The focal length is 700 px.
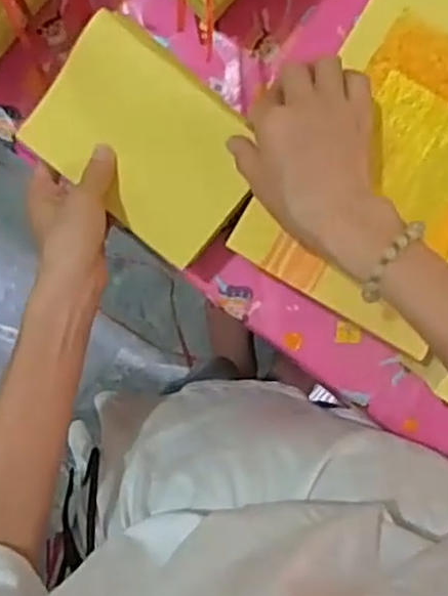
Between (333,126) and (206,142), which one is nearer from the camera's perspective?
(333,126)

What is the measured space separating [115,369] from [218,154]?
87.3cm

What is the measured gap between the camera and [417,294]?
1.326ft

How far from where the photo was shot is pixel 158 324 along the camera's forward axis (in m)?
1.373

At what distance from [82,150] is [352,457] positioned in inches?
11.73

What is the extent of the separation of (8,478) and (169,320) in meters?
0.956

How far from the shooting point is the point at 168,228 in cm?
54.3

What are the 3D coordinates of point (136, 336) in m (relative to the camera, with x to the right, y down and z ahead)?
(-0.167, 0.074, 1.338)

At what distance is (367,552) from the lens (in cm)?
36.3

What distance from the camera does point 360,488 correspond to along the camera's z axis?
0.457m

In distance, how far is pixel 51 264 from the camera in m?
0.470

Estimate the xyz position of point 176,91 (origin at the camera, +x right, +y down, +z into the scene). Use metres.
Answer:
(-0.035, -0.150, 0.519)

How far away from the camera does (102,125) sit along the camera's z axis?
20.73 inches

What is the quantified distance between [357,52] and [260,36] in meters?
0.115

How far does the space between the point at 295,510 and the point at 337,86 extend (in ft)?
0.868

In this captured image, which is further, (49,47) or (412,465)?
(49,47)

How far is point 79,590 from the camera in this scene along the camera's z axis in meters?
0.362

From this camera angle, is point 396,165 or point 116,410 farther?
point 116,410

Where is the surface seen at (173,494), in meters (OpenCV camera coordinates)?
(-0.033, 0.131, 0.461)

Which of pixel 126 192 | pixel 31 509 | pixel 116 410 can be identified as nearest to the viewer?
pixel 31 509

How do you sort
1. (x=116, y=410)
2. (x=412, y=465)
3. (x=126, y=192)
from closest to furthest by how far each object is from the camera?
(x=412, y=465), (x=126, y=192), (x=116, y=410)

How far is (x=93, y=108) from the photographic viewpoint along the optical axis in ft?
1.716

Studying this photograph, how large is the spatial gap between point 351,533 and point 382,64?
319mm
